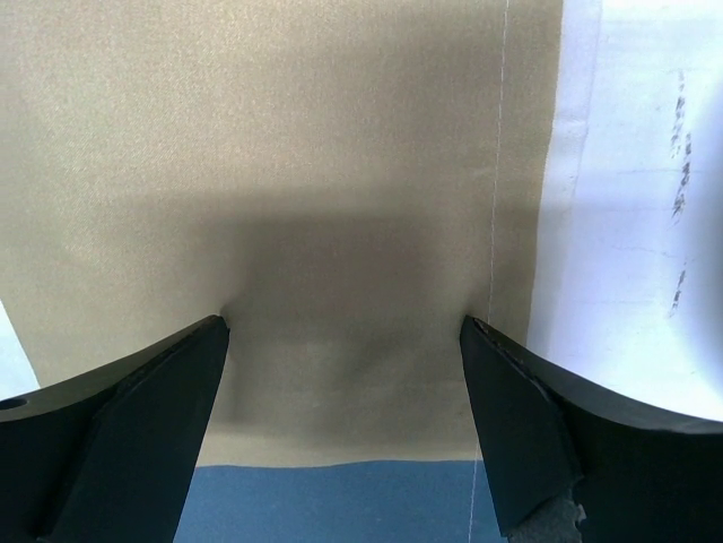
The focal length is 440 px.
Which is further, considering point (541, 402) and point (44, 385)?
point (44, 385)

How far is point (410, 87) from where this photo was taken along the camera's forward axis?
0.117 meters

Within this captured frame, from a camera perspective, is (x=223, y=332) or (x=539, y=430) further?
(x=223, y=332)

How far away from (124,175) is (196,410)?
72 millimetres

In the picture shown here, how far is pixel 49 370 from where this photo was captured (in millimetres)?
164

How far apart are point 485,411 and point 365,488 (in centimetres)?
8.5

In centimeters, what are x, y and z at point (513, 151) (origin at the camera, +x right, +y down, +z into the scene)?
(4.2, -3.5, 12.3)

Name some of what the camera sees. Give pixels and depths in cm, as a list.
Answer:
- cloth [340,136]: 12.3 cm

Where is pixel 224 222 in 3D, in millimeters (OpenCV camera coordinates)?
(-42, -17, 136)

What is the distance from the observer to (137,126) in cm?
12.4

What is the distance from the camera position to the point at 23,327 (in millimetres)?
156

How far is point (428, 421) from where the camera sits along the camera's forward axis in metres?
0.166

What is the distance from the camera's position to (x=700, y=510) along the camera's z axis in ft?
0.165

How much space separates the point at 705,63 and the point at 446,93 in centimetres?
6.5

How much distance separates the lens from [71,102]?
122mm

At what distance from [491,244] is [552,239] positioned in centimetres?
1.8

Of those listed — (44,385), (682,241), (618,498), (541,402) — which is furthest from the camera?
(44,385)

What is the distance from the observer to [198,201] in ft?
0.437
